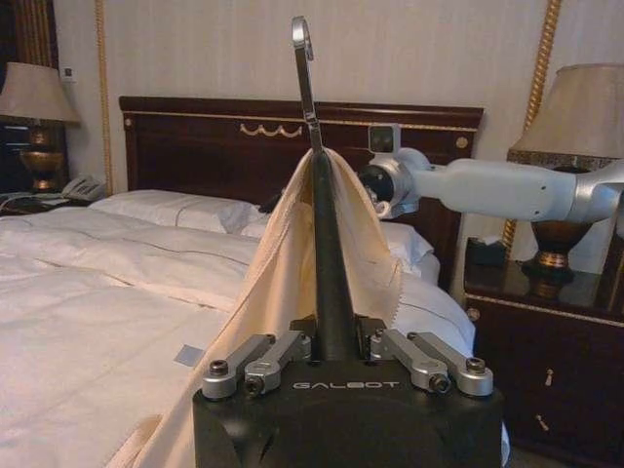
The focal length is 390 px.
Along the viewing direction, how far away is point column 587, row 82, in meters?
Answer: Approx. 1.20 m
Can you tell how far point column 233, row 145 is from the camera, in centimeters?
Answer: Approx. 203 cm
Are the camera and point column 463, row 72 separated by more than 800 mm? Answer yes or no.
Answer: Yes
